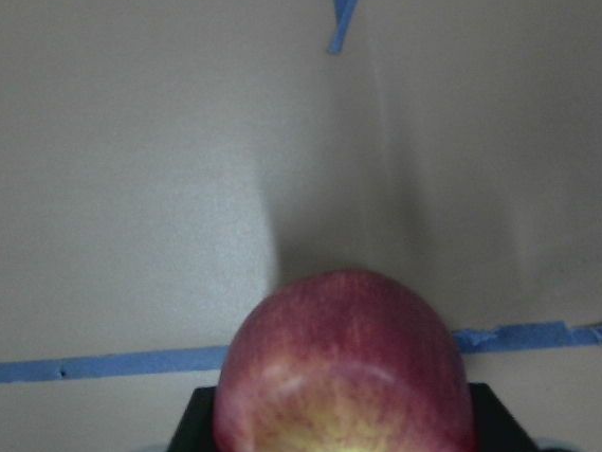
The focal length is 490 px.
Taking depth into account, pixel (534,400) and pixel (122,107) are 7 in apart.
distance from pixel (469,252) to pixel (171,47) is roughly 4 in
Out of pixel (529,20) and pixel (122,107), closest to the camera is pixel (529,20).
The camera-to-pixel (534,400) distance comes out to 7 in.
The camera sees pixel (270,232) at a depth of 7 in.
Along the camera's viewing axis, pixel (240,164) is 6 in out.
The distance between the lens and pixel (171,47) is 6 in.
